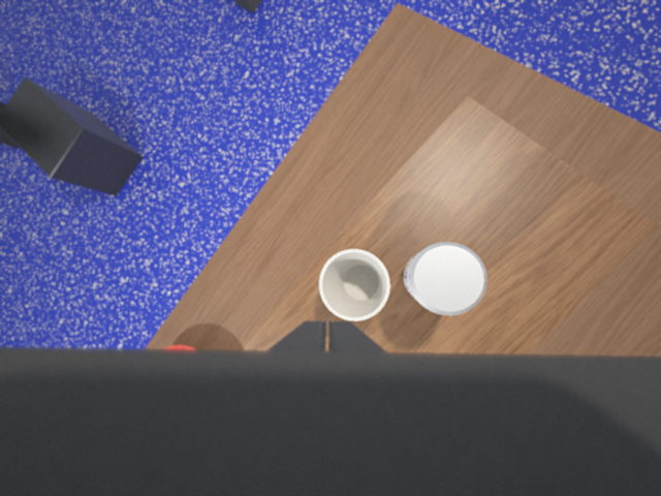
how far the cup seen at (354, 284) from the can seen at (446, 278)
Reply in plain English.
Answer: It comes to 153 mm.
Is distance camera to the can seen at (446, 278) smaller than 570 mm?
Answer: Yes
Tell me the distance from the viewpoint to the cup seen at (354, 284). Reply in plain English.
Answer: 381 mm, roughly.
What's the range from the camera to the spot at pixel (54, 141)? Reply in plain English.
Answer: 1070 mm.
What distance is the spot at pixel (523, 227) from the camera at? Reply in plain English.
Answer: The camera is 347 mm from the spot at pixel (523, 227).
What's the length of the vector from the spot at pixel (523, 227) to the spot at pixel (341, 136)? Reply in plain English.
Answer: About 272 mm, straight-line.
Which is further off, the spot at pixel (463, 181) or the spot at pixel (321, 13)? Reply in plain English.
Answer: The spot at pixel (321, 13), by depth.
